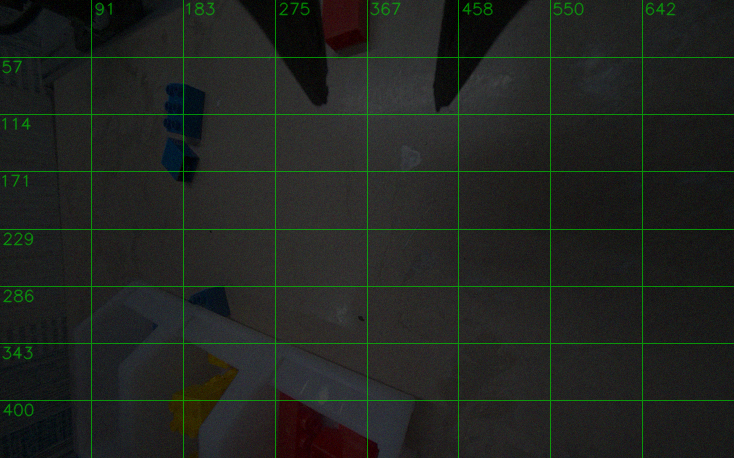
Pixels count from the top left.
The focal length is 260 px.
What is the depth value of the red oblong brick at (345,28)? Close to 0.180m.
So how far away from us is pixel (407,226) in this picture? The depth is 0.183m.
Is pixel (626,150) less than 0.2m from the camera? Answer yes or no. Yes
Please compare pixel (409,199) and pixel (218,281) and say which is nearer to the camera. pixel (409,199)
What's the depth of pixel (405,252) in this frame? It's roughly 0.185m from the lens.
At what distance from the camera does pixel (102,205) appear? That's 0.405m.
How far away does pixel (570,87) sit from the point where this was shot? Looks like 0.138m.
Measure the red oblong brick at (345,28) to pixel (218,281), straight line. approx 0.262m
